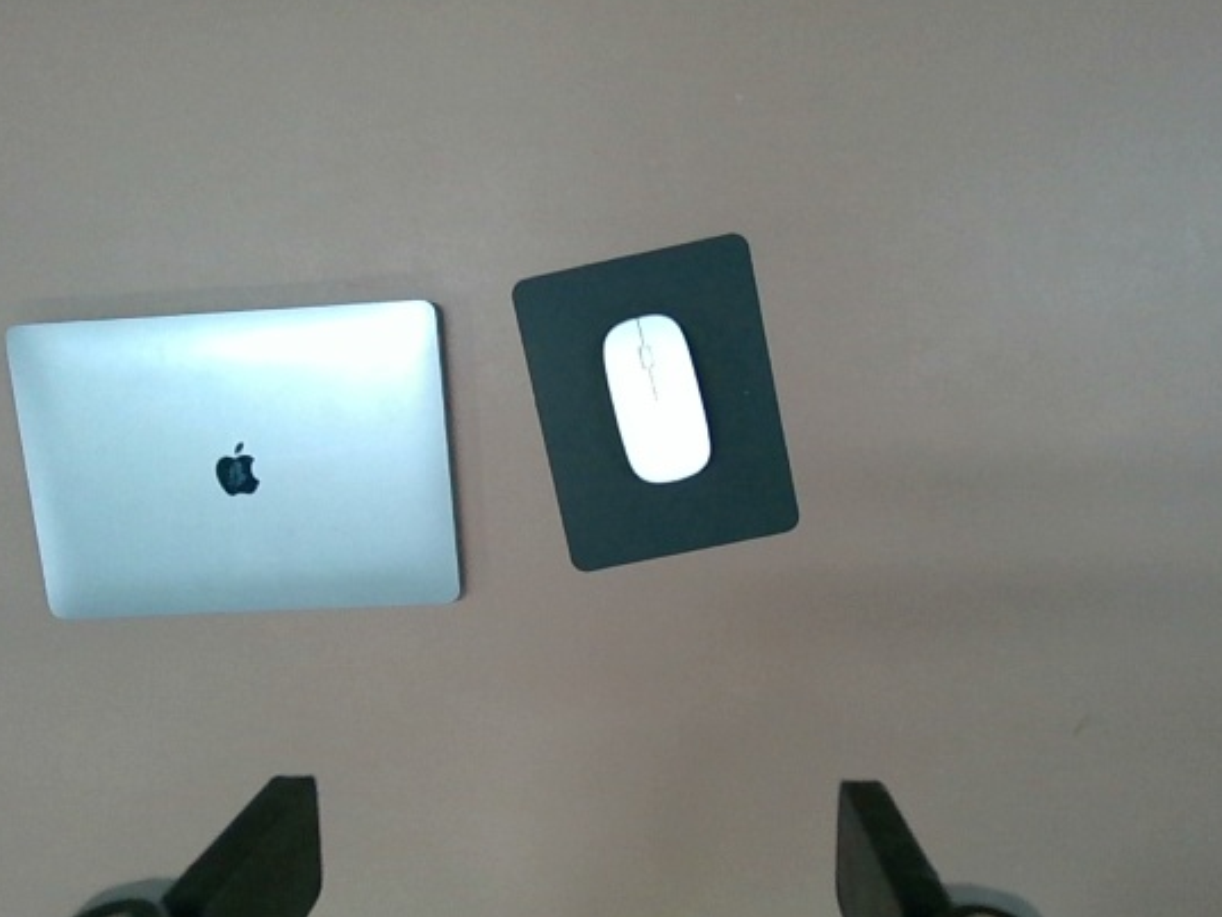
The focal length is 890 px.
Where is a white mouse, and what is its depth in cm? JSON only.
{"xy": [649, 356], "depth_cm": 59.1}
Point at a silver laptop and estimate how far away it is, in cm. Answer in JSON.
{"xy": [228, 460], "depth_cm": 61.9}
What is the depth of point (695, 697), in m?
0.646
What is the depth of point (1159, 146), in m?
0.581
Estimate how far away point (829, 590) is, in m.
0.632
